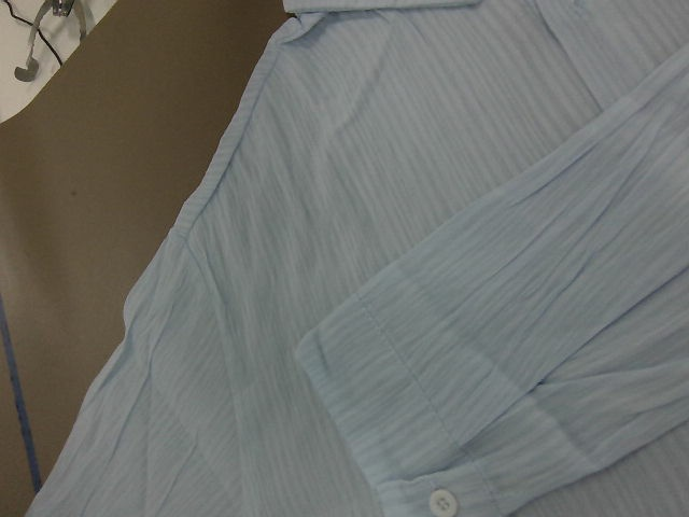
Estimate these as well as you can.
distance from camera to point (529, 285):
22.1 cm
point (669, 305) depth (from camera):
19.5 cm
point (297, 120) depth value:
29.6 cm
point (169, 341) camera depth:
32.2 cm
